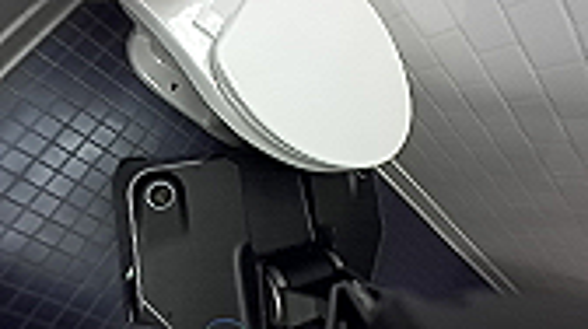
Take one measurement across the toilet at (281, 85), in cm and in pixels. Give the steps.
Actual size ≈ 65.7 cm
Opposite edges: (152, 85), (407, 85)
Apparent size = 407 - 152 = 255 px
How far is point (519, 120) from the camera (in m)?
0.743
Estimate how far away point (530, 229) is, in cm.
113.2
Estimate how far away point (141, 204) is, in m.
0.599
